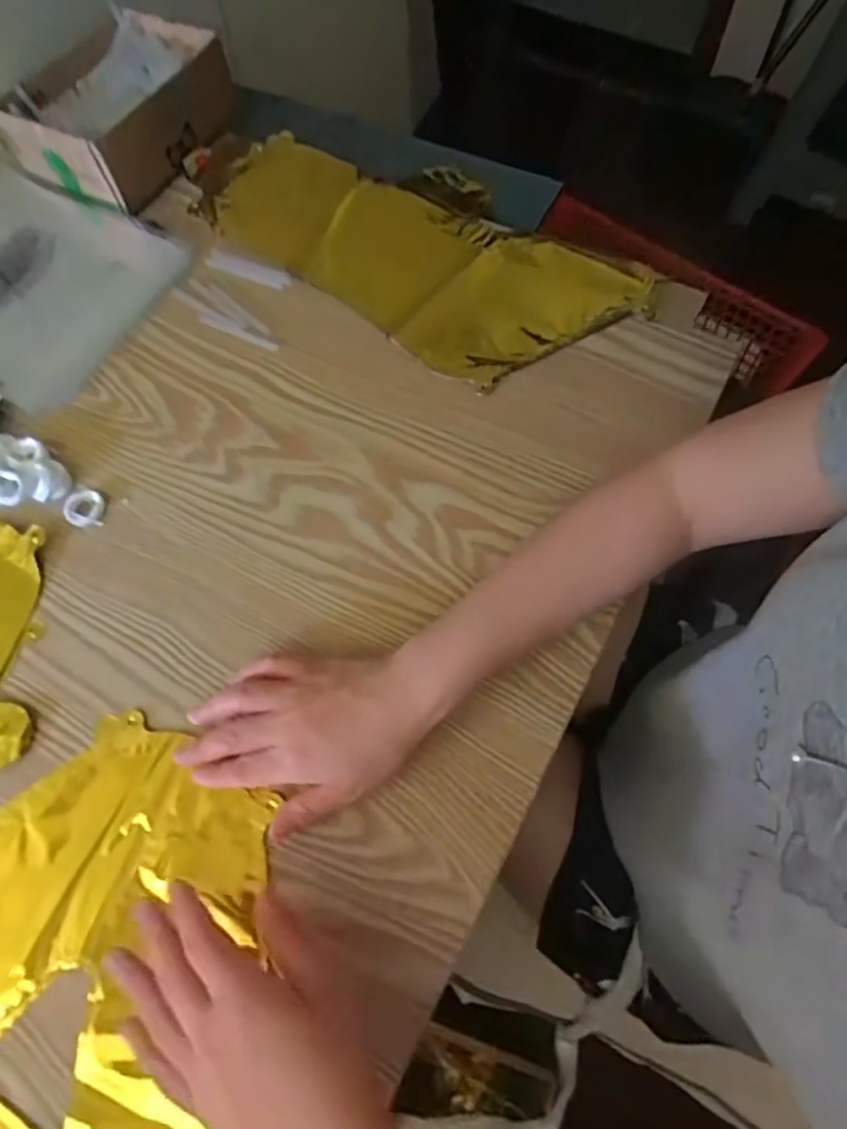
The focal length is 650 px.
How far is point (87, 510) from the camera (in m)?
0.470
